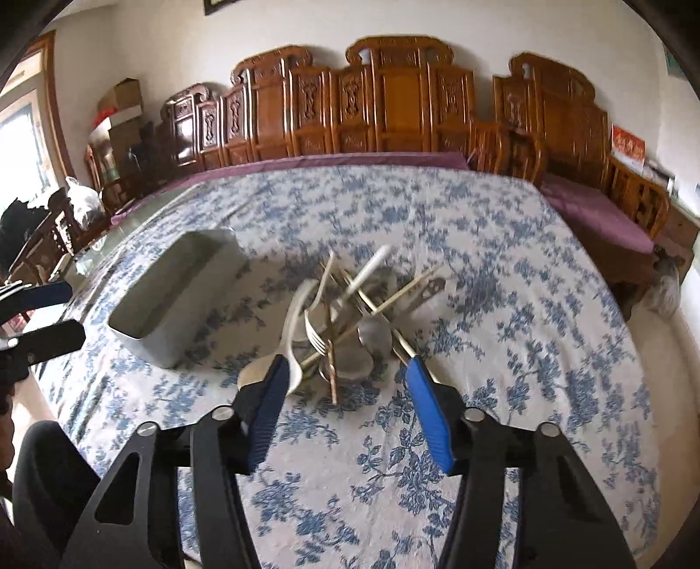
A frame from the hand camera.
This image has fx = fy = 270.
camera-nearest of point (389,417) and point (282,488): Point (282,488)
direct distance point (464,159)–point (282,488): 1260 mm
estimated 3D distance, point (539,409) to point (159,136): 2395 mm
point (539,409) depth value: 181 mm
point (414,289) distance from lens: 308 mm
camera range to point (538,216): 427 mm
